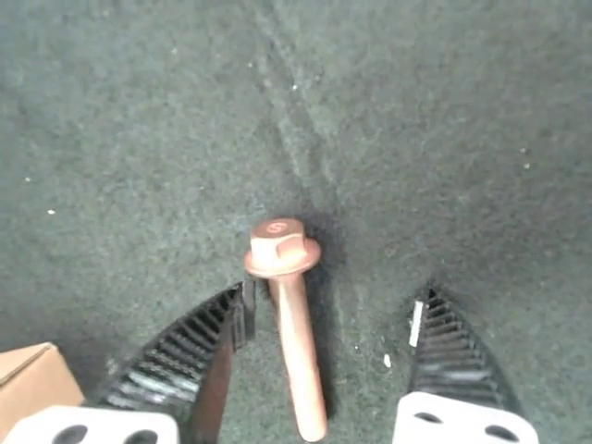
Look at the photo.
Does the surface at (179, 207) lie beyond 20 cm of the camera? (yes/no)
No
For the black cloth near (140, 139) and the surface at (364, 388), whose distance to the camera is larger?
Between the black cloth near (140, 139) and the surface at (364, 388), the object deeper in the scene is the surface at (364, 388).
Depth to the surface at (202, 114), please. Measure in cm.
In camera coordinates, the surface at (202, 114) has a depth of 12.7 cm.
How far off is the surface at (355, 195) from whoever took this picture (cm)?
The camera sees the surface at (355, 195) at a depth of 12.7 cm.
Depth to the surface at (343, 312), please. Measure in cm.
Looking through the camera, the surface at (343, 312) is about 14.3 cm away.
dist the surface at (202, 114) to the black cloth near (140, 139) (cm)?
The surface at (202, 114) and the black cloth near (140, 139) are 2.3 cm apart.
